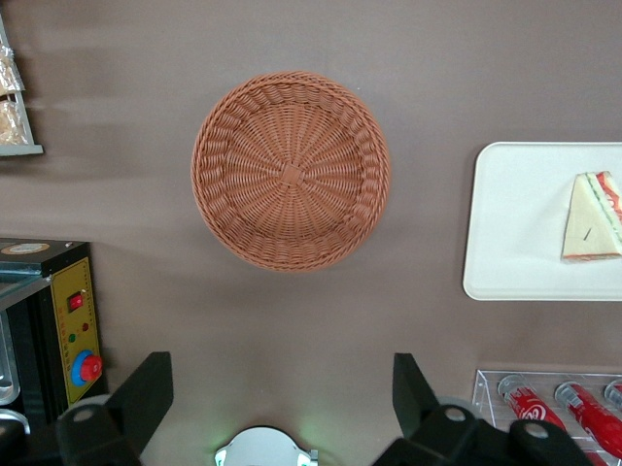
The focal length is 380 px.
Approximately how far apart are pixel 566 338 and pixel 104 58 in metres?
0.899

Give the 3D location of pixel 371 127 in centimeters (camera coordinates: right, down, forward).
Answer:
(8.2, -15.5, 52.9)

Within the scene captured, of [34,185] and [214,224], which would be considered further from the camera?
[34,185]

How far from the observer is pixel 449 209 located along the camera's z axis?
617 mm

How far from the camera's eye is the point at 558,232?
0.621m

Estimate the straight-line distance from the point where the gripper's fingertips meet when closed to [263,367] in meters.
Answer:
0.573

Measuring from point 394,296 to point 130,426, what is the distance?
0.579 meters

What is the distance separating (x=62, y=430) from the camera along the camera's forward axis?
0.098 m

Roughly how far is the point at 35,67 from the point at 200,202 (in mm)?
328

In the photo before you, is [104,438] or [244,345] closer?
[104,438]

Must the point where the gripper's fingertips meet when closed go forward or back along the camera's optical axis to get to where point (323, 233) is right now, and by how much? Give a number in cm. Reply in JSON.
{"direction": "forward", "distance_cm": 45.1}

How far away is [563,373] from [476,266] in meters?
0.275

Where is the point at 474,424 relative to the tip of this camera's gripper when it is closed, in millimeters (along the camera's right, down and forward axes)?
(55, -2, -63)

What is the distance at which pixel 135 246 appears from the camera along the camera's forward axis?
64.3 centimetres

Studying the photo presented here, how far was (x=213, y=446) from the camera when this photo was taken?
746 millimetres

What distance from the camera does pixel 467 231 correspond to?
625mm

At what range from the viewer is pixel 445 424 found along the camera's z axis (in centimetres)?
10.0

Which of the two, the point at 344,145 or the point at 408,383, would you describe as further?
the point at 344,145

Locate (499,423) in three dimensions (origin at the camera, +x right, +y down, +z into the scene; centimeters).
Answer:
(35.4, 35.5, 71.5)

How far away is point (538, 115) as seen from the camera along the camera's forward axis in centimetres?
57.7

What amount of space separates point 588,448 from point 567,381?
0.147m

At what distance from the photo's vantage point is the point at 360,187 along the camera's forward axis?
593 millimetres

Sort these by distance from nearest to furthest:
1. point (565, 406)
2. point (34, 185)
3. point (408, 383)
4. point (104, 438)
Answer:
point (104, 438) → point (408, 383) → point (34, 185) → point (565, 406)

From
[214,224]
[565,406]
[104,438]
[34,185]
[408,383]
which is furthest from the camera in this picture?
[565,406]

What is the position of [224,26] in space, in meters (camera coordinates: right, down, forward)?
(-0.131, -0.313, 0.554)

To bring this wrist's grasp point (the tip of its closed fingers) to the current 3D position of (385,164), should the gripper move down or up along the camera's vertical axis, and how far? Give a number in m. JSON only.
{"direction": "up", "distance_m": 0.158}

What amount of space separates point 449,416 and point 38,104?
72.2cm
